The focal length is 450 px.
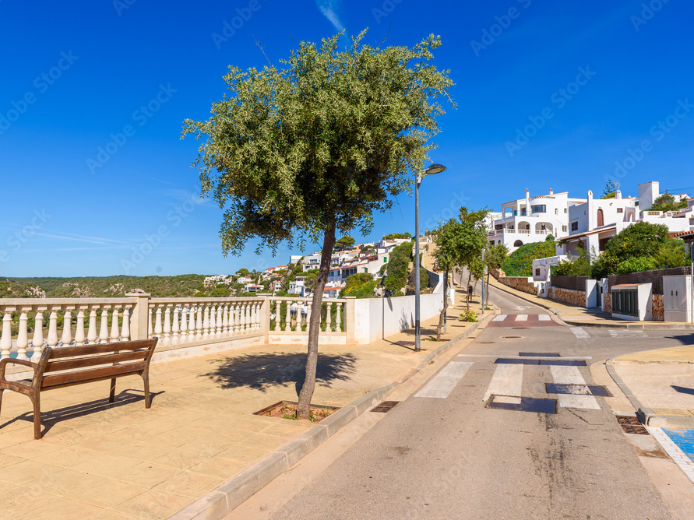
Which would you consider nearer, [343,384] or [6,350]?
[6,350]

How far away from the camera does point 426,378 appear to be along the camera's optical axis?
9.91 metres

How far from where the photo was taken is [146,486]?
3.80 m

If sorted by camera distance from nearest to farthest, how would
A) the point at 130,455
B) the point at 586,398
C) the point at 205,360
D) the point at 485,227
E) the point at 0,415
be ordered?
the point at 130,455 → the point at 0,415 → the point at 586,398 → the point at 205,360 → the point at 485,227

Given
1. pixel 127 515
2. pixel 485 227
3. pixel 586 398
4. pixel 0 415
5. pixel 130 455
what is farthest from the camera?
pixel 485 227

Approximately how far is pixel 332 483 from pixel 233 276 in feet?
148

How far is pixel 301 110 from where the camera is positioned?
19.5 ft

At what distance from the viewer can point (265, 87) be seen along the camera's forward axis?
615 centimetres

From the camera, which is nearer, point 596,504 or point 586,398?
point 596,504

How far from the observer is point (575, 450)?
5276mm

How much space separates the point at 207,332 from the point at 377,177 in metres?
6.69

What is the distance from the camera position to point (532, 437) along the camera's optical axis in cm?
577

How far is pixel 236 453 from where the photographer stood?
468 centimetres

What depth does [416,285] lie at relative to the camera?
588 inches

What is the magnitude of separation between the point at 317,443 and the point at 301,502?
4.86 ft

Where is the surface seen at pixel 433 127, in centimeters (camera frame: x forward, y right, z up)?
(683, 130, 201)

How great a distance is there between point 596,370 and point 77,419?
34.3ft

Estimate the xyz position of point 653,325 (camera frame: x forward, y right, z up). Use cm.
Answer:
(2165, 1450, -311)

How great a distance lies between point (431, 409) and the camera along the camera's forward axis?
7242 mm

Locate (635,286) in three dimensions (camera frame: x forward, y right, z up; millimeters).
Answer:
(24770, 15592, -1405)

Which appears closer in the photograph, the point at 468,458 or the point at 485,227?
the point at 468,458

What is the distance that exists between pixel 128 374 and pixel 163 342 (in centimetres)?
408

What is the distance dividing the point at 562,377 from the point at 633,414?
308 centimetres
